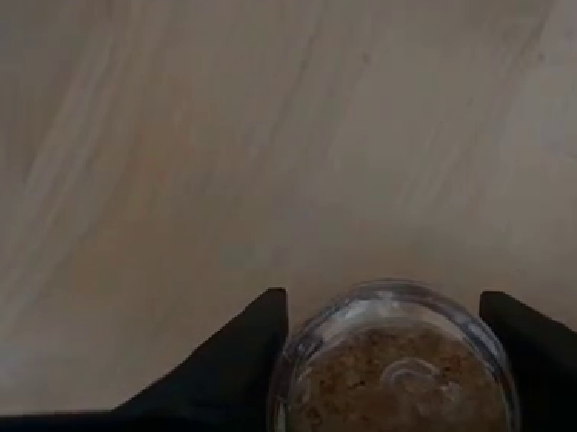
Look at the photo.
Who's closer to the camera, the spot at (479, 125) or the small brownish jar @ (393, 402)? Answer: the small brownish jar @ (393, 402)
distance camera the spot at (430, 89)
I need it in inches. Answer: approximately 5.4 inches
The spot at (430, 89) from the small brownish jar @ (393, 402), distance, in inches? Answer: approximately 3.7 inches
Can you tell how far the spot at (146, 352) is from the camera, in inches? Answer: approximately 5.7 inches
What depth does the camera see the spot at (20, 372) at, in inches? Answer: approximately 6.1 inches
